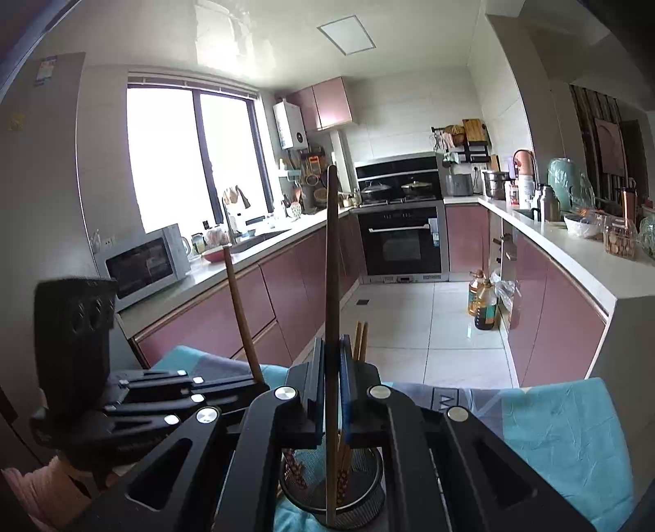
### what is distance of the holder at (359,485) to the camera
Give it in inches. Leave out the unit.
8.6

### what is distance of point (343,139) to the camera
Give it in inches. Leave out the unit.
99.6

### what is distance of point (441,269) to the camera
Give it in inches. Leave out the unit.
86.4

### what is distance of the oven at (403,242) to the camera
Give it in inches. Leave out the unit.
88.5

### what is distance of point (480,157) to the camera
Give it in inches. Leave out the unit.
78.9

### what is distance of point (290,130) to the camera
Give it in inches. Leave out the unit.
86.1

